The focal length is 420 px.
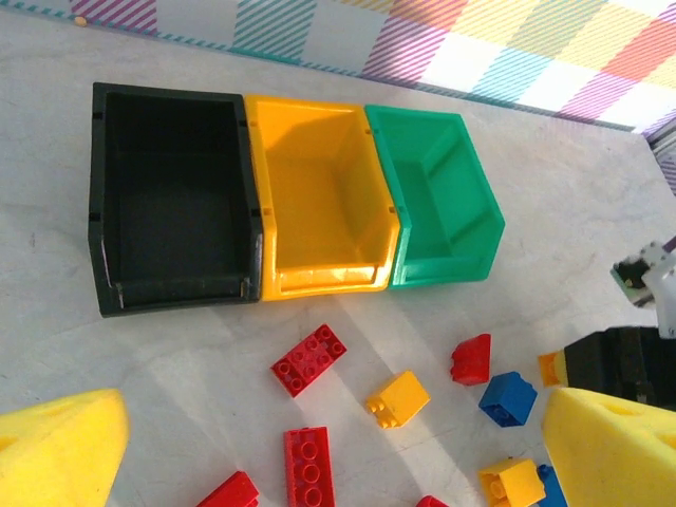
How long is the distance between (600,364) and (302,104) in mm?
343

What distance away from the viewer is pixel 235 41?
510mm

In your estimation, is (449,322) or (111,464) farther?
(449,322)

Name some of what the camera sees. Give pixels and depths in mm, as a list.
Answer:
- yellow bin (322, 280): 366 mm

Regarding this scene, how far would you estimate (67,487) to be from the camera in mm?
74

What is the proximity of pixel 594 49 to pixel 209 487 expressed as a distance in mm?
706

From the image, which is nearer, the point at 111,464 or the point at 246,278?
the point at 111,464

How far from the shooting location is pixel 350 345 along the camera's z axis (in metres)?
0.390

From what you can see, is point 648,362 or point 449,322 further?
point 449,322

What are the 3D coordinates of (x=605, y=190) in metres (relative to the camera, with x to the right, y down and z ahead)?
(0.419, -0.098, 0.628)

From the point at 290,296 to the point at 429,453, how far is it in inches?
7.45

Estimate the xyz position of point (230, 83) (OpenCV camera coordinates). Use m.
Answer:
(-0.117, -0.198, 0.478)

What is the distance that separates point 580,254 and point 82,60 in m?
0.635

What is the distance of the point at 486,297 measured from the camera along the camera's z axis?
466 mm

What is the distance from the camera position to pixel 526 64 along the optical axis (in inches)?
23.17

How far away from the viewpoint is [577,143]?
657mm

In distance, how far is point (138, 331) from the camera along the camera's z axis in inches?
13.25

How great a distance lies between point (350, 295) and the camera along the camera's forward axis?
0.412m
